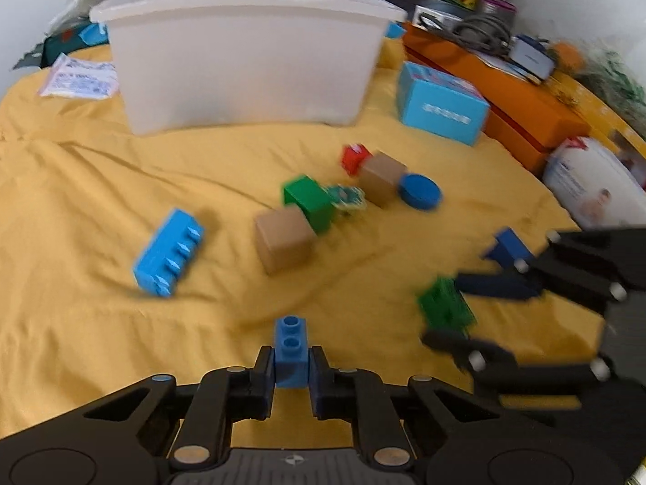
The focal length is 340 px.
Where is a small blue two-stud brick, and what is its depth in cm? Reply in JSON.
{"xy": [290, 351], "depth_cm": 13.3}
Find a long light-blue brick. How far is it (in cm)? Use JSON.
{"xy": [168, 253], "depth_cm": 18.0}
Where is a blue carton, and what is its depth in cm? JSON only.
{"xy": [441, 105], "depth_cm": 31.8}
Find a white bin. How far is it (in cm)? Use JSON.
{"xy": [245, 59], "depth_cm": 24.2}
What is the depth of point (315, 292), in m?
0.20
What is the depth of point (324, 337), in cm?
18.4
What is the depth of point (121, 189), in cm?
22.7
